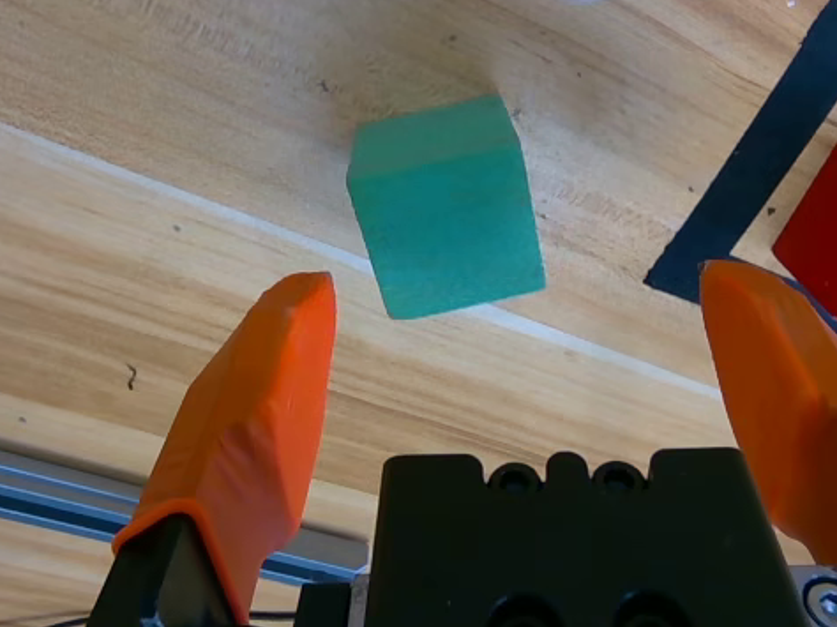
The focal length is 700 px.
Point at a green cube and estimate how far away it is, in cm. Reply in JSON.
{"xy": [437, 182], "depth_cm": 15.7}
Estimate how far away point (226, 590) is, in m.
0.09
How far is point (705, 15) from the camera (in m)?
0.18
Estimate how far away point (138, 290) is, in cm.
20.8
